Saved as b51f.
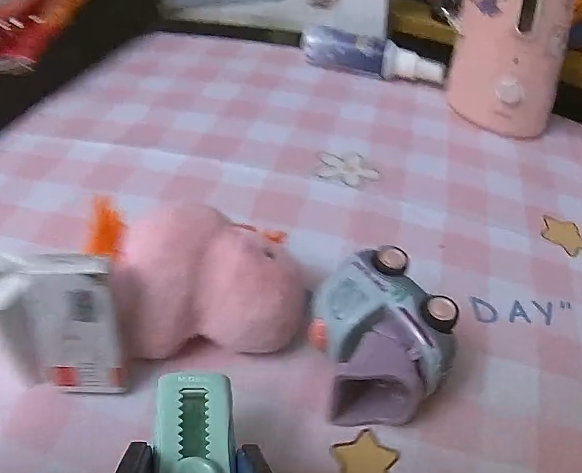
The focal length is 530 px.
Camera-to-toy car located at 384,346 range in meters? I'd estimate 0.189m.
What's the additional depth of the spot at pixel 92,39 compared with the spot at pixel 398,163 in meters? Just about 0.098m.
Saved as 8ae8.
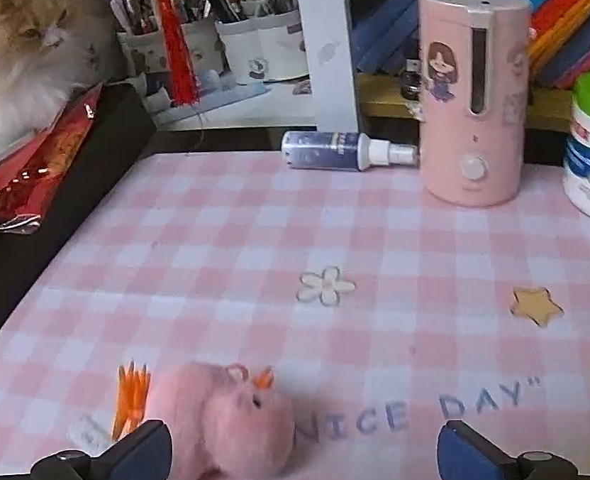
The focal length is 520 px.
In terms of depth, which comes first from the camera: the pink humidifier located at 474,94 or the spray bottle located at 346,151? Pretty sure it's the pink humidifier.
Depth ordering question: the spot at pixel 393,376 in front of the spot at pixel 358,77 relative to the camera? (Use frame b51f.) Yes.
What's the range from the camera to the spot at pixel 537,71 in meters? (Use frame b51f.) Roughly 0.355m from the viewpoint.
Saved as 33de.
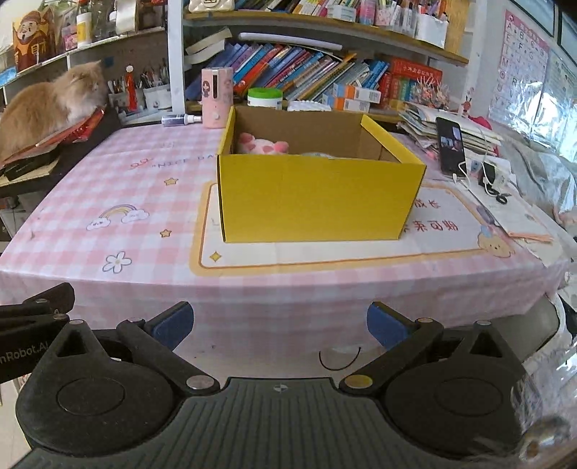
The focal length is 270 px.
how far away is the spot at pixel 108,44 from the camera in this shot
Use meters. It's roughly 0.694m from the lens.
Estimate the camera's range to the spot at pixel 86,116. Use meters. Roughly 0.574m from the viewpoint.
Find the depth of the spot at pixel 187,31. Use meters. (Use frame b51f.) 0.522m from the camera.
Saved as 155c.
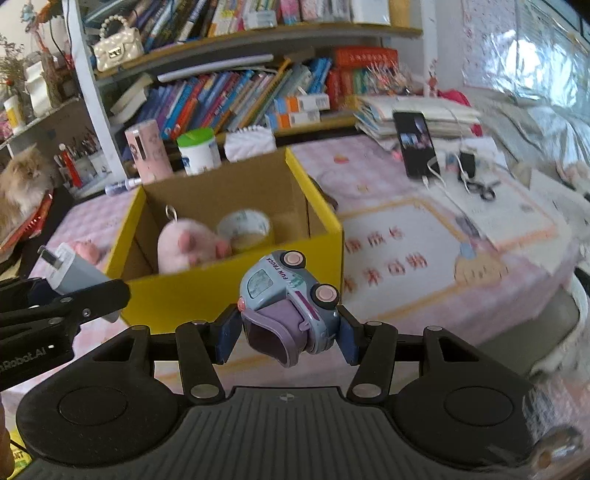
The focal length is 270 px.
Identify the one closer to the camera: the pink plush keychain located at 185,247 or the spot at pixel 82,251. The nearer one is the pink plush keychain located at 185,247.
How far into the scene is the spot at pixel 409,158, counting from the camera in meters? Somewhere near 0.497m.
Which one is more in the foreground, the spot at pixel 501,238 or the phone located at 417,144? That's the spot at pixel 501,238.
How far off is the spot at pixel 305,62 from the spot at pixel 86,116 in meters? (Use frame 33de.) Somewhere around 0.676m.
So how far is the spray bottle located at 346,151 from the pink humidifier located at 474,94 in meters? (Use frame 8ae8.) That's roughly 0.136m.
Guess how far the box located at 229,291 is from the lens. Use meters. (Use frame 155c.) Depth: 0.258m.
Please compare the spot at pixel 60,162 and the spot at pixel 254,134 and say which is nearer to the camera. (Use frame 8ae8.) The spot at pixel 60,162 is closest.
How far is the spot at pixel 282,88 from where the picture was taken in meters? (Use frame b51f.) It's 0.416m away.
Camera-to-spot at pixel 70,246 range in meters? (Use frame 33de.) Its depth is about 0.307m.
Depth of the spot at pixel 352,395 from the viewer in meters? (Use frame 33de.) The camera is 0.053m from the spot at pixel 352,395.
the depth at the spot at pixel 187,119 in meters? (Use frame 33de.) Around 0.672m.
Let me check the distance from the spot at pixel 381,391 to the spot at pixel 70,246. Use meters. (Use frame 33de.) It's about 0.414m.
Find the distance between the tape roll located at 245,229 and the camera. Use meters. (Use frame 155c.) 0.437m from the camera.
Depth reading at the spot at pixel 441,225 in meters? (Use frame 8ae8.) 0.396m, roughly.
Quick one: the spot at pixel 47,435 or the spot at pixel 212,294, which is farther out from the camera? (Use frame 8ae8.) The spot at pixel 212,294 is further.
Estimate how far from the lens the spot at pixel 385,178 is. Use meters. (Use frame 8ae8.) It's about 0.454m away.
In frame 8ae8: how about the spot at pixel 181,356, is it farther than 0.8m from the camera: No.
